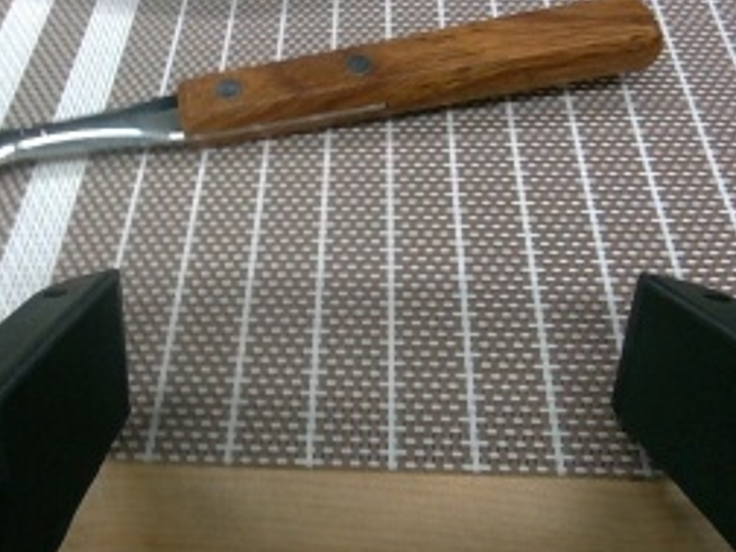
- Roughly how long would you say the brown handle is?
- 96 mm
- For a 30 mm opening, is the brown handle narrow enough? Yes or no?
- yes
- distance from camera to the brown handle?
- 123 mm
